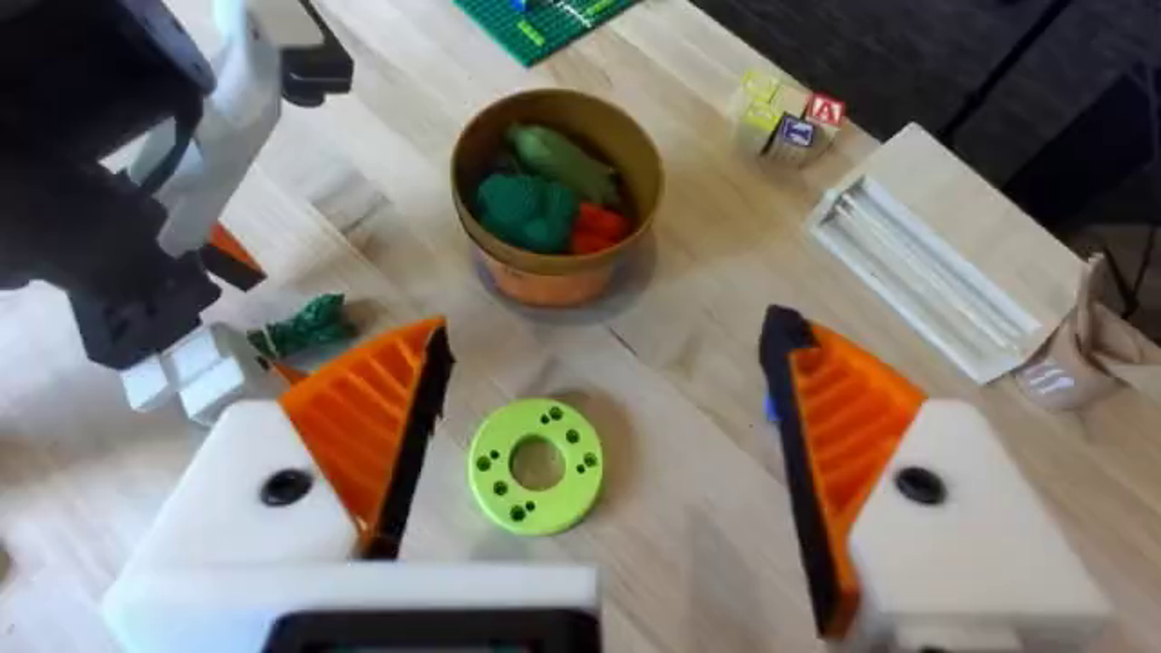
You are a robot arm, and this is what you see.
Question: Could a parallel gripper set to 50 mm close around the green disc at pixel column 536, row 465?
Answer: No

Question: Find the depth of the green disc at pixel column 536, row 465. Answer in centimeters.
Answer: Around 45.7 cm

